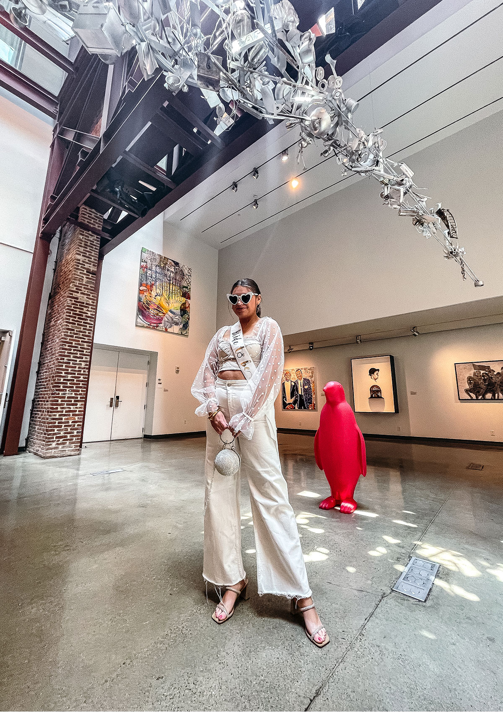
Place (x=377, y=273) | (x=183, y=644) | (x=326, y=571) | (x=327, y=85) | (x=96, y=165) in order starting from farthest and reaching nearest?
(x=377, y=273) → (x=96, y=165) → (x=326, y=571) → (x=327, y=85) → (x=183, y=644)

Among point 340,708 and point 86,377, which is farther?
point 86,377

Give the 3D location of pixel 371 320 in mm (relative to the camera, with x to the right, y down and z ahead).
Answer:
(2681, -803, 6676)

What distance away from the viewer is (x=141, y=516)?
8.04 feet

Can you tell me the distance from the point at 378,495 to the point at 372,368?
594 cm

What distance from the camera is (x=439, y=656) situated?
1074 millimetres

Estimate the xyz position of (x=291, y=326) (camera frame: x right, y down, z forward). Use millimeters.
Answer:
(1076, -797, 7922)

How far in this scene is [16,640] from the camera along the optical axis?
115 centimetres

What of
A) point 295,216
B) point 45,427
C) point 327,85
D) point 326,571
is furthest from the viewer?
point 295,216

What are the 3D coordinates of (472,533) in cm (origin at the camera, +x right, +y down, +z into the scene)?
(159, 128, 214)

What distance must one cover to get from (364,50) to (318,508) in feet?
12.7

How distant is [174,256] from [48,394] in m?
5.30

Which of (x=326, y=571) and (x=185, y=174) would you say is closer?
(x=326, y=571)

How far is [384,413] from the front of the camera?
8406 mm

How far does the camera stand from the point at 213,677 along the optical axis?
972mm

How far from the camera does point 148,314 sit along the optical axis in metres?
7.77

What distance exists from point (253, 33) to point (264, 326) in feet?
3.58

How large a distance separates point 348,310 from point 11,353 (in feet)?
22.0

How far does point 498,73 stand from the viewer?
16.1 ft

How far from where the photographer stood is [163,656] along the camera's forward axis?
1064mm

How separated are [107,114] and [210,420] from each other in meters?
4.26

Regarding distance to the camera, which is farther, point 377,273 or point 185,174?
point 377,273

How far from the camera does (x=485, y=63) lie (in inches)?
185
